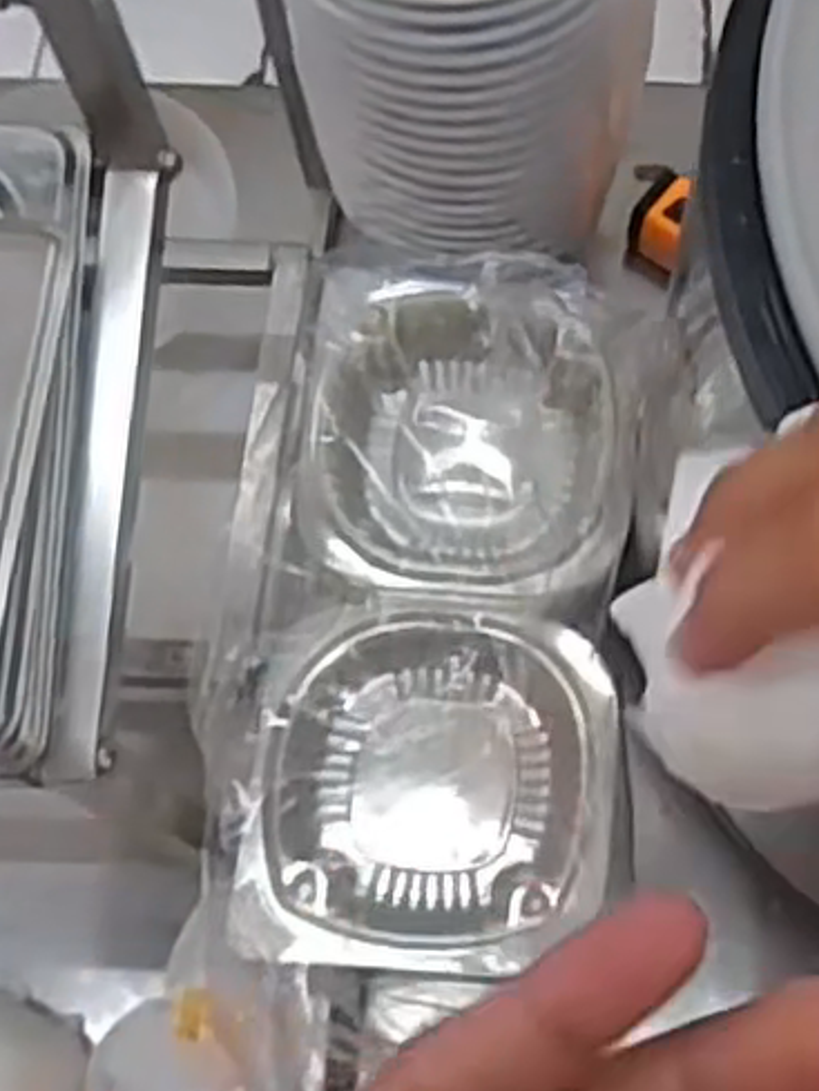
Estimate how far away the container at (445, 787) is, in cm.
50.5
